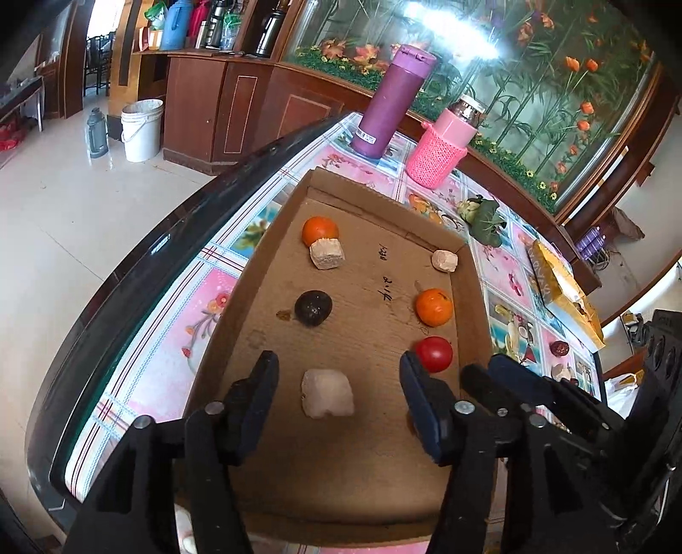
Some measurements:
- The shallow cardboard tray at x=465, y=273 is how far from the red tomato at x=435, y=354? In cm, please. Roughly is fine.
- Roughly 13 centimetres in a straight line.
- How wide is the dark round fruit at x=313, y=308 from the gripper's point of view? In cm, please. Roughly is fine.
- About 3 centimetres.
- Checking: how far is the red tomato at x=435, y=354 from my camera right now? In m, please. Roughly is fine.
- Roughly 0.19 metres from the viewpoint.
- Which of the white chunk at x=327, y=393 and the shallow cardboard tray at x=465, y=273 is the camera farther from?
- The shallow cardboard tray is further.
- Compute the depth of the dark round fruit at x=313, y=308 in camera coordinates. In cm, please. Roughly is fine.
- 18 centimetres or so.
